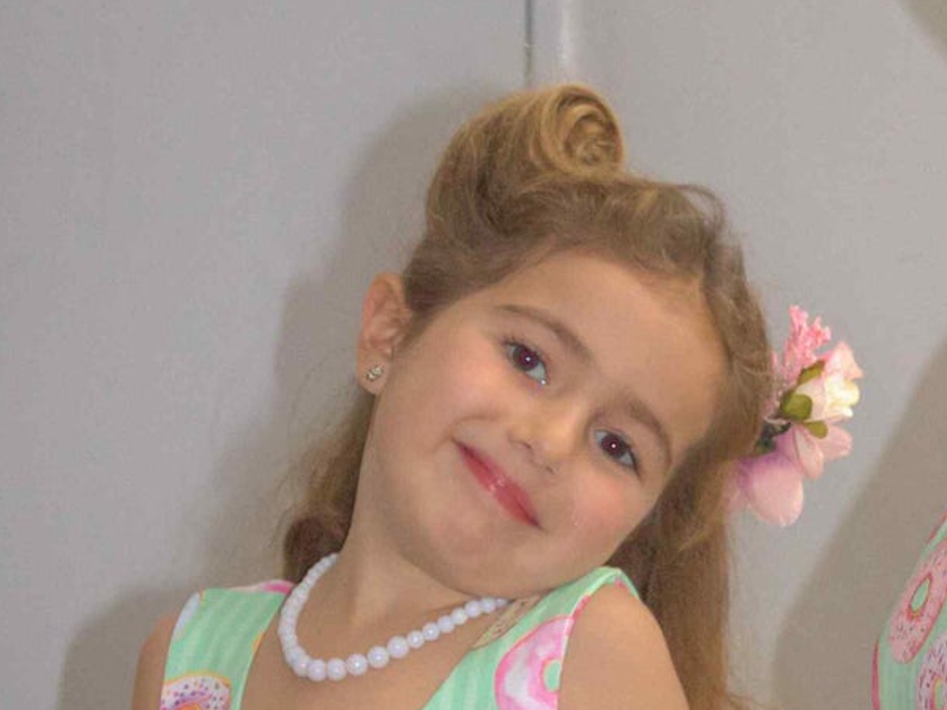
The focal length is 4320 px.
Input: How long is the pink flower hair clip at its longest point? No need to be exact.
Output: 0.1 m
